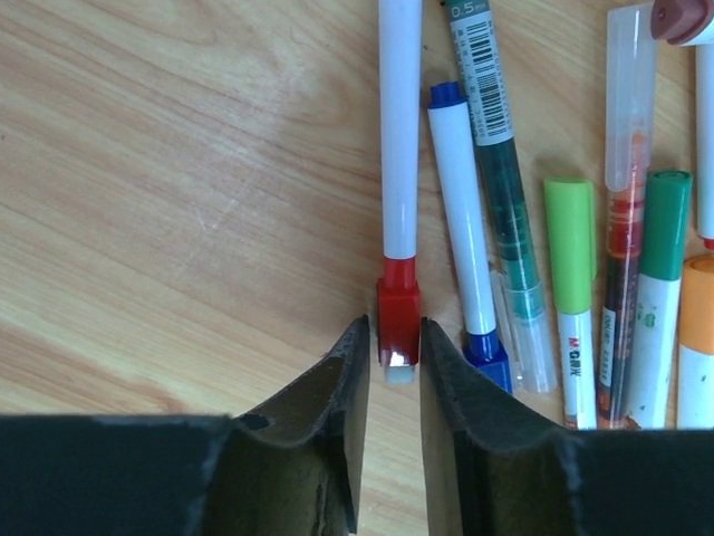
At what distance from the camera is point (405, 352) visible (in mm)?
143

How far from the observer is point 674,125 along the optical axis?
125 mm

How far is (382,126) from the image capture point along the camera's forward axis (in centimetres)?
11.9

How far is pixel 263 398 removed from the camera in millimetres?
164

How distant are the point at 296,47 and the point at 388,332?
7.9cm

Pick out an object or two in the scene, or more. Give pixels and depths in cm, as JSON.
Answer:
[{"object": "blue-ended white pen", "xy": [461, 225], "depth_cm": 12.9}, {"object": "white-barrelled pen", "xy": [399, 134], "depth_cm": 11.7}]

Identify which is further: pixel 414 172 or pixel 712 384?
pixel 712 384

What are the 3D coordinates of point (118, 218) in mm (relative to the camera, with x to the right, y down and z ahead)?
(-64, -14, 137)

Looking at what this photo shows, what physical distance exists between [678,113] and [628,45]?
0.093 feet

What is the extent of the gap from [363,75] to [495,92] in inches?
1.31

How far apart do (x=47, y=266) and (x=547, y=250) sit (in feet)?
0.473

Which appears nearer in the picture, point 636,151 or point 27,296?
point 636,151

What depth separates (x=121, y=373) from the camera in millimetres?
159

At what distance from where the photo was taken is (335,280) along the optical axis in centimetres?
14.6

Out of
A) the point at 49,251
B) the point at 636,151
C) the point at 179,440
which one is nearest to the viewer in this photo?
the point at 179,440

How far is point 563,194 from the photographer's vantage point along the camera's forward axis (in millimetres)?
125

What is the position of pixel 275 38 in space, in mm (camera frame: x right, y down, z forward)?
(-19, -55, 118)

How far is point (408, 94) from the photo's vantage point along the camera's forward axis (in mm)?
113
